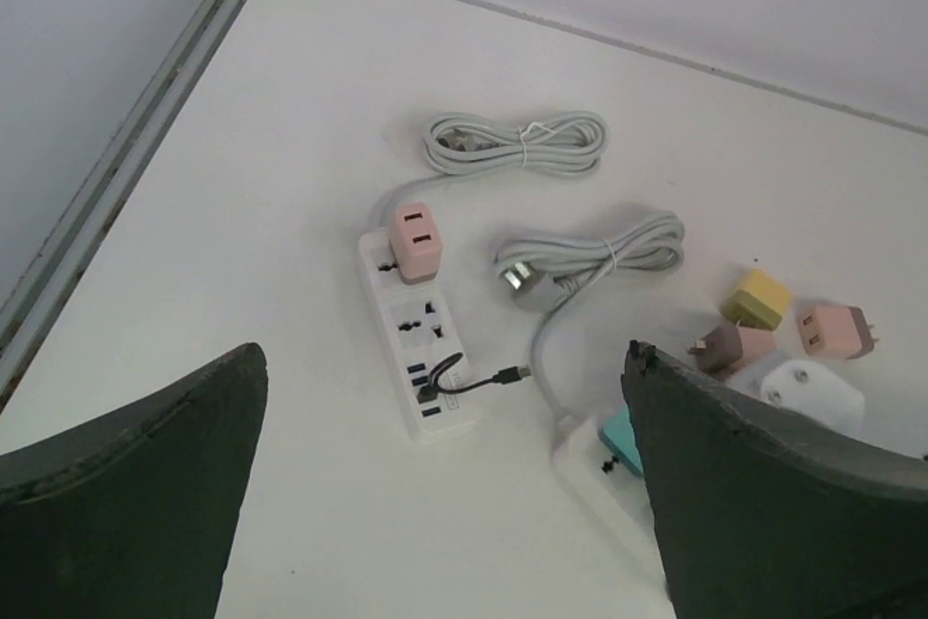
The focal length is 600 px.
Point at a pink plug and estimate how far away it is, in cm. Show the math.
Position in the image: (416, 246)
Opposite edges: (403, 205), (427, 280)
Span in pixels = √((427 - 403)² + (280 - 205)²) = 79 px
Physical span ≈ 5.5 cm
Distance from the camera = focal length × physical span / span in pixels = 600 × 5.5 / 79 = 41.8 cm
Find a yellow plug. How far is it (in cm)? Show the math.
Position in the image: (756, 306)
Opposite edges: (735, 288), (780, 319)
Span in pixels = √((780 - 735)² + (319 - 288)²) = 55 px
Physical span ≈ 4.3 cm
Distance from the camera = focal length × physical span / span in pixels = 600 × 4.3 / 55 = 46.9 cm
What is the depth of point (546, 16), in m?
0.662
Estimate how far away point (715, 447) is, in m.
0.098
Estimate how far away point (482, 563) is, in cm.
38.6
